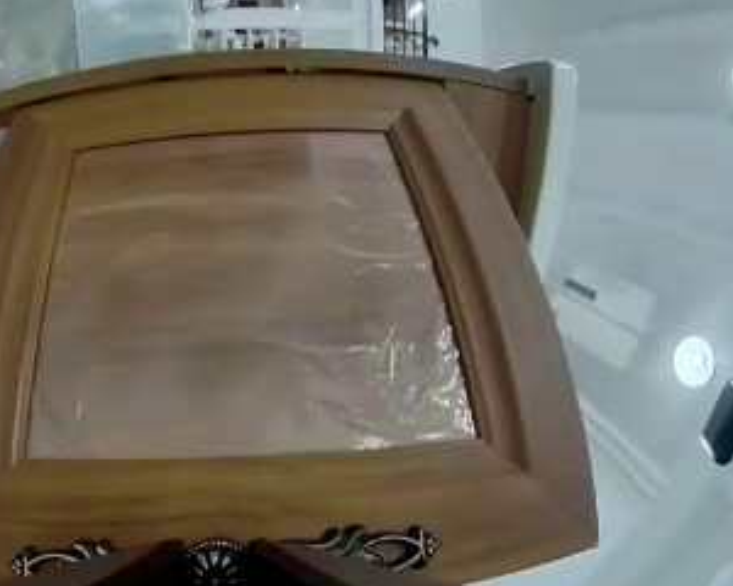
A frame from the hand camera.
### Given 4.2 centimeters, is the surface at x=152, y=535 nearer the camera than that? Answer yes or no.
no

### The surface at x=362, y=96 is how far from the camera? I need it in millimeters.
approx. 223 millimeters

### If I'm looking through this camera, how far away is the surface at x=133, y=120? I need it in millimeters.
approx. 175 millimeters

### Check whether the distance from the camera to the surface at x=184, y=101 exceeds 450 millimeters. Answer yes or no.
no

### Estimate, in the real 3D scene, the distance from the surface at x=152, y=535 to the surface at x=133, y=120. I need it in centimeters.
approx. 20.9 centimeters

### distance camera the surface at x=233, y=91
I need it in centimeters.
approx. 20.0 centimeters

